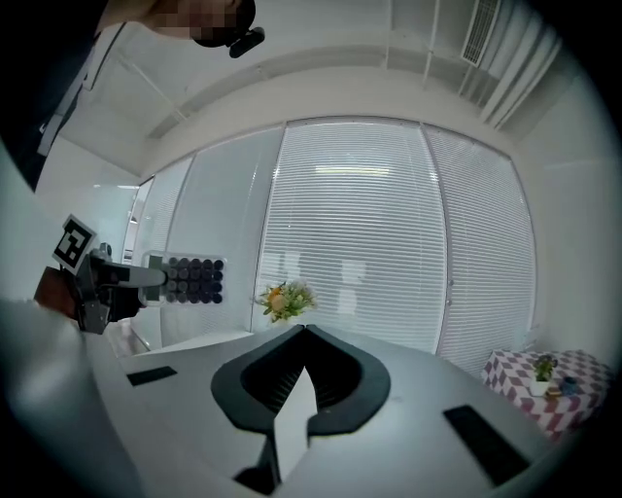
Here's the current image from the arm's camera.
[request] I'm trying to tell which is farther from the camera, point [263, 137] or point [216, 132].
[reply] point [216, 132]
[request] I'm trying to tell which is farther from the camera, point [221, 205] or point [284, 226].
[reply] point [221, 205]
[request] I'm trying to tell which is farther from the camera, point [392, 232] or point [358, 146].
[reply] point [358, 146]
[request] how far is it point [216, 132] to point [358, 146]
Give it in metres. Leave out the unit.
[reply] 1.51
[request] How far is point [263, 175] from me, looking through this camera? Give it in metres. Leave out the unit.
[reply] 0.94
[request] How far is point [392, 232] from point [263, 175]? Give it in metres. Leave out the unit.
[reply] 0.91
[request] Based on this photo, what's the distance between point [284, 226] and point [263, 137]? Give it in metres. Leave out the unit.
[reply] 0.84
